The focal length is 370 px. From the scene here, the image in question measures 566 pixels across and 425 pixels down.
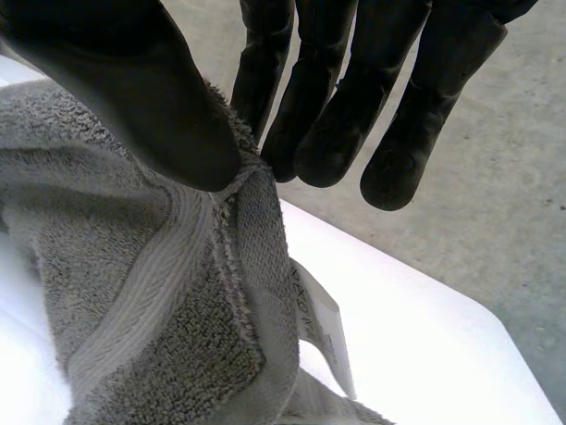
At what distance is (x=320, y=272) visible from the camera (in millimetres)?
527

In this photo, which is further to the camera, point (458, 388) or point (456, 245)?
point (456, 245)

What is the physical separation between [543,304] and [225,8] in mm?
784

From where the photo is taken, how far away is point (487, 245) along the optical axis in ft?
2.11

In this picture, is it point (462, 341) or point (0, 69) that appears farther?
point (0, 69)

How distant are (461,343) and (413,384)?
146mm

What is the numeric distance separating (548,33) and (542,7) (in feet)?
0.13

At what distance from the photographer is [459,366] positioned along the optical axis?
43.1 centimetres

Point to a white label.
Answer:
(319, 325)

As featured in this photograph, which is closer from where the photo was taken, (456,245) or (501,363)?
(501,363)

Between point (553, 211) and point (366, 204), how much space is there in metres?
0.30

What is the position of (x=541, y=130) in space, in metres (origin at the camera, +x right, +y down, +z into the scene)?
(0.414, -0.132, 0.587)

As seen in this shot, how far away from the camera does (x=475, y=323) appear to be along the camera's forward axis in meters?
0.56

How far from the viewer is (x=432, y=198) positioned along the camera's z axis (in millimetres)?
652

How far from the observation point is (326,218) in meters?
0.71

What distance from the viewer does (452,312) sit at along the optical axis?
57.0cm

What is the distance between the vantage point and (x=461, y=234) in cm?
65.1

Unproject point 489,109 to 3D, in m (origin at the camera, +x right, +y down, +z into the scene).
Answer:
(0.339, -0.169, 0.601)
